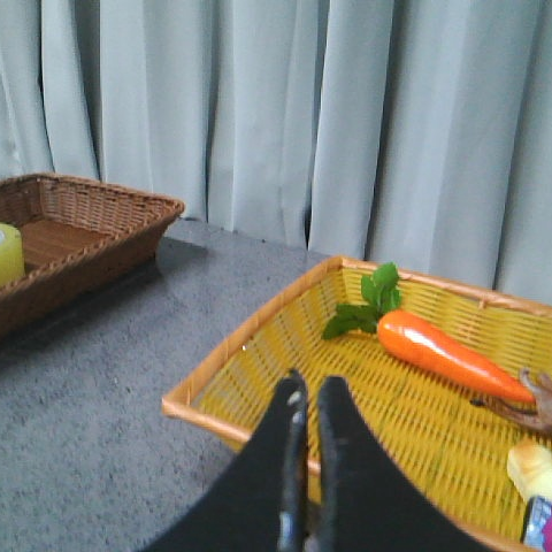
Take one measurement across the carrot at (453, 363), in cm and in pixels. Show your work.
Physical size ≈ 13.2 cm
Edge pixels: (380, 320), (519, 403)
Apparent size = sqrt((519 - 380)^2 + (403 - 320)^2) = 162 px
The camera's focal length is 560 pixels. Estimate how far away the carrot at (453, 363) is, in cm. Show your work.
Depth = focal length * physical size / apparent size = 560 * 13.2 / 162 = 45.6 cm
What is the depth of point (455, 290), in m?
0.53
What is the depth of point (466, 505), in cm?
36.6
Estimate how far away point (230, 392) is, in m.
0.39
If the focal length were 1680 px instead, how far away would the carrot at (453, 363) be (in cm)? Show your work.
Depth = focal length * physical size / apparent size = 1680 * 13.2 / 162 = 136.9 cm
